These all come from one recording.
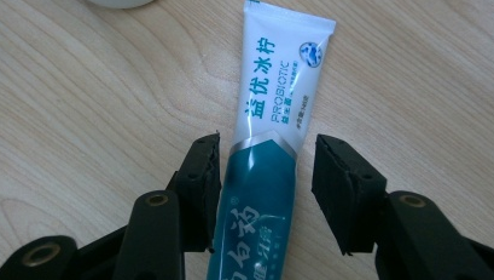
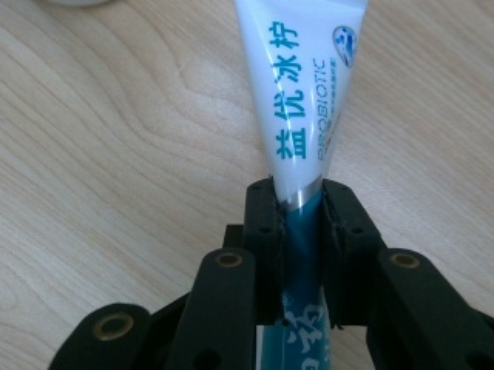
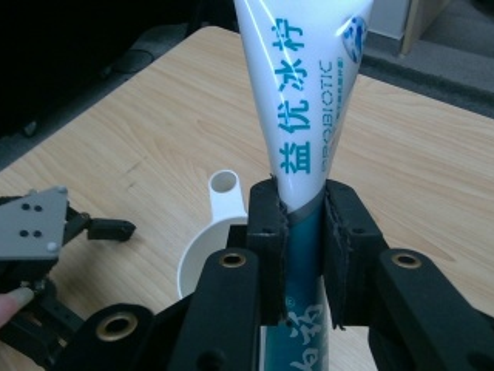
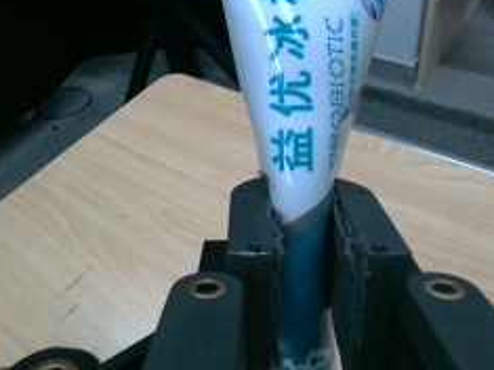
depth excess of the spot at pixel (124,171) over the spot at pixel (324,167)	0.39 m
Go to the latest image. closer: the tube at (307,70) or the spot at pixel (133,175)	the tube at (307,70)
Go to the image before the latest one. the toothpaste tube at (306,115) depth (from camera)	0.08 m
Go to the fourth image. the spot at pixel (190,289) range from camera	0.07 m
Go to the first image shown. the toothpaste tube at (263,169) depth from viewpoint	0.11 m
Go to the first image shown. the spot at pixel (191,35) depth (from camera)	0.14 m
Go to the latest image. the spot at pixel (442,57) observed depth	1.56 m
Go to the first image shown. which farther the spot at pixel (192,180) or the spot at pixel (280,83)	the spot at pixel (280,83)
